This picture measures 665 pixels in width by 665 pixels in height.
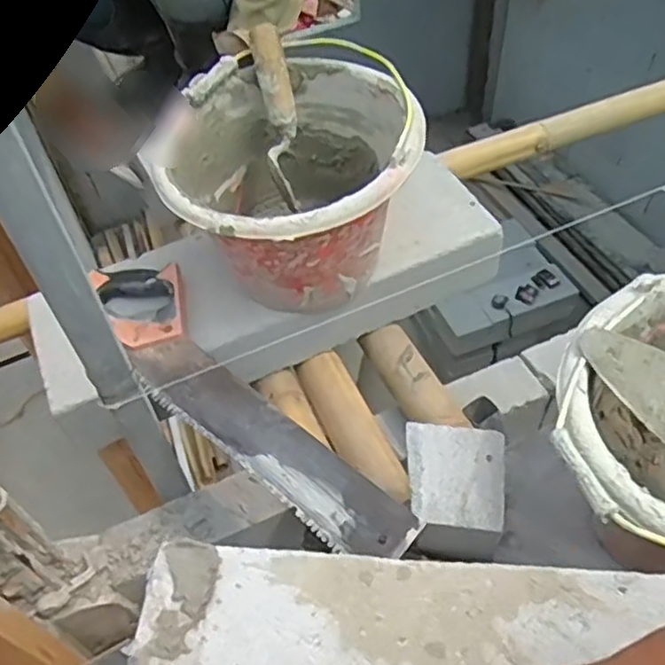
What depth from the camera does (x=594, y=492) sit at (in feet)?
1.548

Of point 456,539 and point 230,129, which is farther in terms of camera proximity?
point 230,129

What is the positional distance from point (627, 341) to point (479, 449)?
0.544 feet

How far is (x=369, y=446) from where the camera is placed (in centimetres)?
81.6

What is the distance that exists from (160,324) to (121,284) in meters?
0.098

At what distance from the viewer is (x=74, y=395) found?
76.9 centimetres

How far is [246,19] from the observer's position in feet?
3.253

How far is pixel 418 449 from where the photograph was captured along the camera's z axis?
2.105 ft

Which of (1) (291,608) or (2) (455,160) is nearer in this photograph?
(1) (291,608)

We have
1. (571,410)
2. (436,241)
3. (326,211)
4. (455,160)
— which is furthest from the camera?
(455,160)

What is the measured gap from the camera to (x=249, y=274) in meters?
0.757

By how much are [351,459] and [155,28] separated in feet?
2.795

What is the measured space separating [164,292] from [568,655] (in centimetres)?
60.8

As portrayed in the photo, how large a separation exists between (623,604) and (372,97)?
1.935 ft

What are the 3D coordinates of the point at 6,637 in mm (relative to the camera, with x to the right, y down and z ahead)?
(-298, 279, 613)

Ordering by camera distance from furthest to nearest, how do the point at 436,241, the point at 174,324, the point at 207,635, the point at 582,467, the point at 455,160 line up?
the point at 455,160 → the point at 436,241 → the point at 174,324 → the point at 582,467 → the point at 207,635

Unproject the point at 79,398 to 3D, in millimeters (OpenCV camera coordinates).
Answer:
(-290, 76, 768)

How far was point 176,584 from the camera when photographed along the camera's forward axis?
459mm

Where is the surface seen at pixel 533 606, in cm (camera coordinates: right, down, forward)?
(13.0, 17.8, 43.4)

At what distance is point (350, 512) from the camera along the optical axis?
0.617 m

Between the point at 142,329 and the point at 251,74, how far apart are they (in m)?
0.332

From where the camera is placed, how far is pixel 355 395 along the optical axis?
866 millimetres

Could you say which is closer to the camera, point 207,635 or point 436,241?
point 207,635
